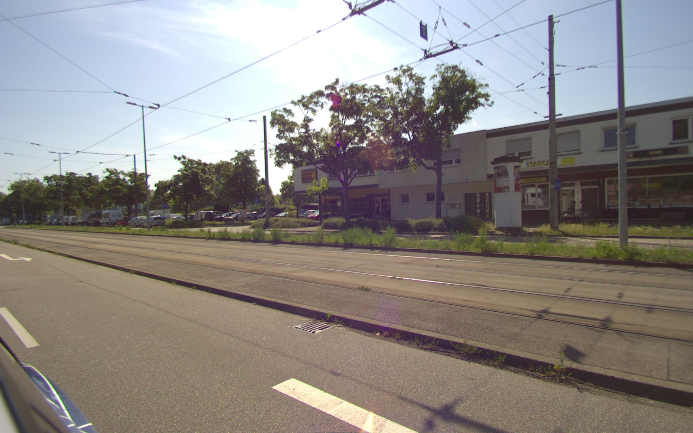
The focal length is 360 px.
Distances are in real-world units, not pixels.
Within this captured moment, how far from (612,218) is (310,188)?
24.0 metres

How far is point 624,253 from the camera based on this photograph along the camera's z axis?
8.79 m

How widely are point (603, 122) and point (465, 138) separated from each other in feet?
29.0

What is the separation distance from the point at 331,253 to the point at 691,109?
22222mm

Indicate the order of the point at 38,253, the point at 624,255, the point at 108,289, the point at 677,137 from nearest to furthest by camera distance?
the point at 108,289 → the point at 624,255 → the point at 38,253 → the point at 677,137

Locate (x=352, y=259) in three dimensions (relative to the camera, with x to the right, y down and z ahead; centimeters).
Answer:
(35, 132, 1109)

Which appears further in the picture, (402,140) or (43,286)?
(402,140)

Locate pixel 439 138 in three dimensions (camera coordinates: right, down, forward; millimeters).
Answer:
(6840, -5211, 25122)

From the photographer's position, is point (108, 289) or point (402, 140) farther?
point (402, 140)

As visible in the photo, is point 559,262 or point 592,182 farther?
point 592,182

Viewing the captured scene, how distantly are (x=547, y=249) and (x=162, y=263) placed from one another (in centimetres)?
1153

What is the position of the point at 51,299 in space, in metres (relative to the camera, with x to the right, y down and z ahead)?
(-5.52, 1.56, 6.85)

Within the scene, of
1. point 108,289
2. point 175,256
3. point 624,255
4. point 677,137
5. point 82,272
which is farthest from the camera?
point 677,137

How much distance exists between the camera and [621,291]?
19.2ft

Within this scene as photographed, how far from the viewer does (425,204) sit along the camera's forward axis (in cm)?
3271

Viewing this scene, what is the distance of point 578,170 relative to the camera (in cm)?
2354

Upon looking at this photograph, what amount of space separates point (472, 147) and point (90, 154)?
2673 cm

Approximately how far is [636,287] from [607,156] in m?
20.7

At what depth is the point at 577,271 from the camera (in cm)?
778

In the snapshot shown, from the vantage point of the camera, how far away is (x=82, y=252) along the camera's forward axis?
1656cm

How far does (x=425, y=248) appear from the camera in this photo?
1184cm

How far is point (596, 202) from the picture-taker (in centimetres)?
2533

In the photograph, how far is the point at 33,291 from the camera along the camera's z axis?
25.3 feet
